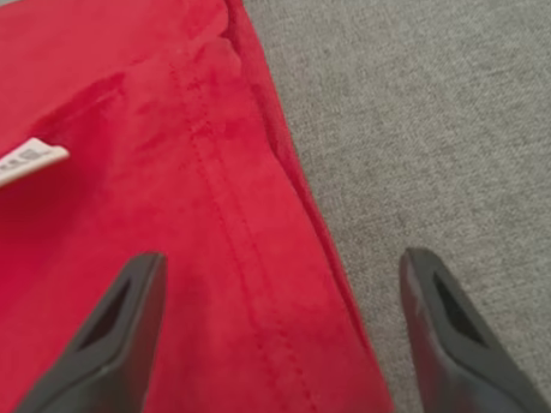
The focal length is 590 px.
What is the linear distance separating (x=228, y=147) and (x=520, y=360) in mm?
92

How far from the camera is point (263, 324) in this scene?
13.0 centimetres

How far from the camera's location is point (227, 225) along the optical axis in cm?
14.7

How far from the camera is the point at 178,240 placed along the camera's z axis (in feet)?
0.497

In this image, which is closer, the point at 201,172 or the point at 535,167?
the point at 535,167

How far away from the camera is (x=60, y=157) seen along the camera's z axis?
15.9 centimetres

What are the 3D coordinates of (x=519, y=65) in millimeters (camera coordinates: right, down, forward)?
(64, -37, 153)

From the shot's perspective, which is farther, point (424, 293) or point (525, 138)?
point (525, 138)

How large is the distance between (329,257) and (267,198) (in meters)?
0.023

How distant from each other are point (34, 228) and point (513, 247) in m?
0.126

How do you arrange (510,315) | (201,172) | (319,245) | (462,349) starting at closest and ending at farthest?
1. (462,349)
2. (510,315)
3. (319,245)
4. (201,172)

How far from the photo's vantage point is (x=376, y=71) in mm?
166

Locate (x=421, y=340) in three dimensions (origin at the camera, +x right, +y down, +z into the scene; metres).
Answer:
(0.023, 0.021, 0.088)

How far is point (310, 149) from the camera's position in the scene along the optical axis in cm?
15.4

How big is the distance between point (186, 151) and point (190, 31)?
0.056 meters

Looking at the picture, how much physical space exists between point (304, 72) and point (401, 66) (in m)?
0.028

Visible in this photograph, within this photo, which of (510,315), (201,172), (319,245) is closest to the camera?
(510,315)

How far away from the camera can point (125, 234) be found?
0.159 metres

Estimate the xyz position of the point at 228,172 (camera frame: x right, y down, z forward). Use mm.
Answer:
(-12, -9, 156)

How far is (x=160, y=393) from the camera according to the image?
5.07 inches

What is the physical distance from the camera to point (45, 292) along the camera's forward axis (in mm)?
156

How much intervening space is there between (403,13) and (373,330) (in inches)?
3.99

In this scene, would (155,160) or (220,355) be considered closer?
(220,355)
